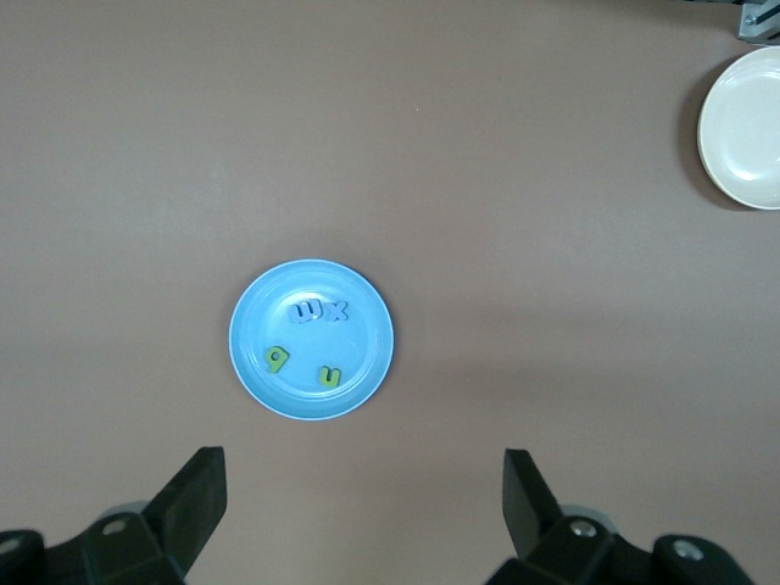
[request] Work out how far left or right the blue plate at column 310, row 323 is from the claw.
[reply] Left: 9.5 centimeters.
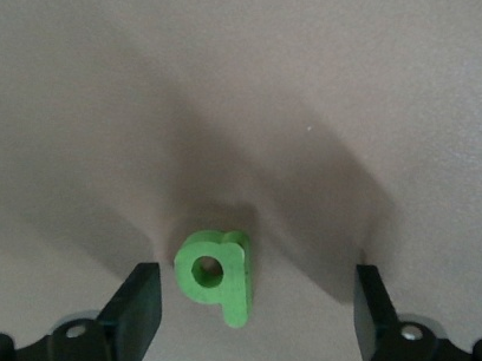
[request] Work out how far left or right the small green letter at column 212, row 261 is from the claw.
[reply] Left: 1.4 centimeters.
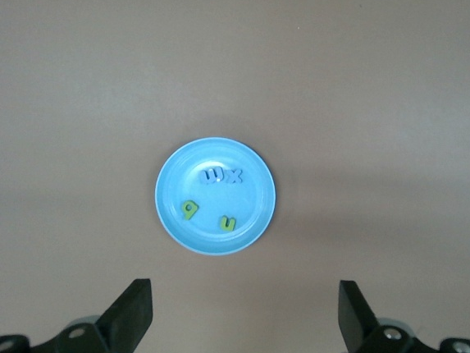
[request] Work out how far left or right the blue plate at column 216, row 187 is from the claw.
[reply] Left: 7.5 centimeters.
